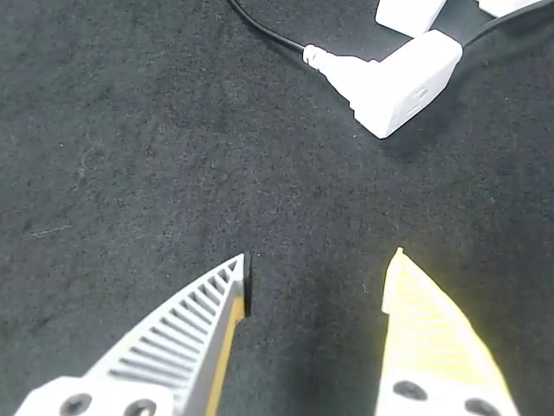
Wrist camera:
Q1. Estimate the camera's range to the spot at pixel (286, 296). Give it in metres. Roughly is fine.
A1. 0.16 metres

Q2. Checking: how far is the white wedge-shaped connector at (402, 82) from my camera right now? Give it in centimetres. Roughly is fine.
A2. 17 centimetres

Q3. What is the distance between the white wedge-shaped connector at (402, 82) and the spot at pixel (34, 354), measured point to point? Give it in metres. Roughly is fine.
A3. 0.19 metres

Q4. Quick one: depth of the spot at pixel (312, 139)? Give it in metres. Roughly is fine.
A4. 0.19 metres

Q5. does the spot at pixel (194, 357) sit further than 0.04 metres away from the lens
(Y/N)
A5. Y

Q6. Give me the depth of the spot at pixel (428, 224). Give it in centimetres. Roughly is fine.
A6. 17 centimetres

